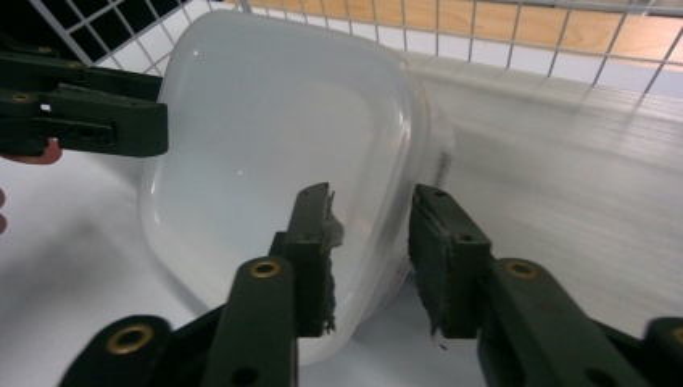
distance camera point (533, 16)
A rough figure will do. Reply in plain English.
Answer:
The image puts point (533, 16) at a depth of 29 cm.
distance camera point (231, 20)
A rough figure will do. Reply in plain English.
Answer:
The image puts point (231, 20) at a depth of 14 cm.
distance camera point (505, 54)
A rough figure will do. Reply in plain English.
Answer:
The image puts point (505, 54) at a depth of 24 cm.
